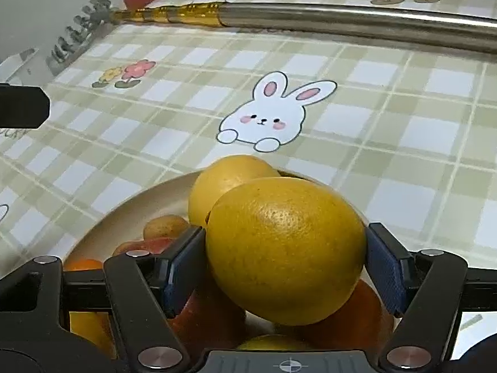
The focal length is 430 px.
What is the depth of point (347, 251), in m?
0.124
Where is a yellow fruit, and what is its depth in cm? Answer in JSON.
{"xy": [284, 240], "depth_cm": 12.0}
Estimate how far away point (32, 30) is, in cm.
133.8
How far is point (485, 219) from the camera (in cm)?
22.0
